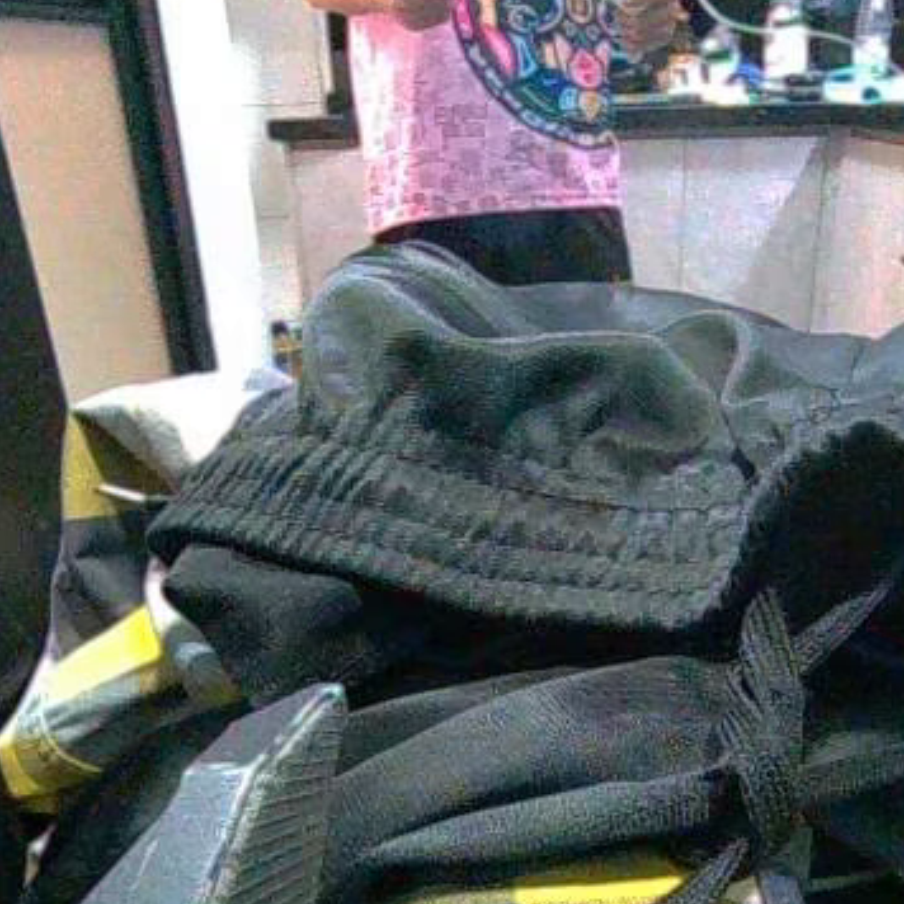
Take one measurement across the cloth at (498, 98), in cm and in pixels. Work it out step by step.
Real span ≈ 27.1 cm
Edges: (359, 114), (609, 87)
Span in pixels = sqrt((609 - 359)^2 + (114 - 87)^2) = 251 px
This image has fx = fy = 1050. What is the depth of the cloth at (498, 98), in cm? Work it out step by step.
Depth = focal length * real span / span in pixels = 1050 * 27.1 / 251 = 113.4 cm
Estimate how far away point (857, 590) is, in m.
0.155
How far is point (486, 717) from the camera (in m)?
0.163
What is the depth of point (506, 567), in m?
0.187
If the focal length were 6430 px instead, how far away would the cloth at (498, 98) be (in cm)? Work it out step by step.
Depth = focal length * real span / span in pixels = 6430 * 27.1 / 251 = 694.2 cm
